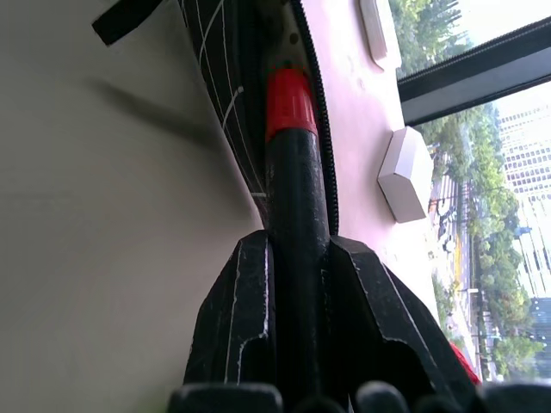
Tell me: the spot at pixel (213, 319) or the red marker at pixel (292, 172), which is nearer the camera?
The spot at pixel (213, 319), it seems.

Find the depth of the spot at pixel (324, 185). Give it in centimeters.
It's 11 centimeters away.

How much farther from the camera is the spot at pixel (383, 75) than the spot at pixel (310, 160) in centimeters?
Roughly 50 centimeters.

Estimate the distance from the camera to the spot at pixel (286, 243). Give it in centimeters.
Its depth is about 8 centimeters.

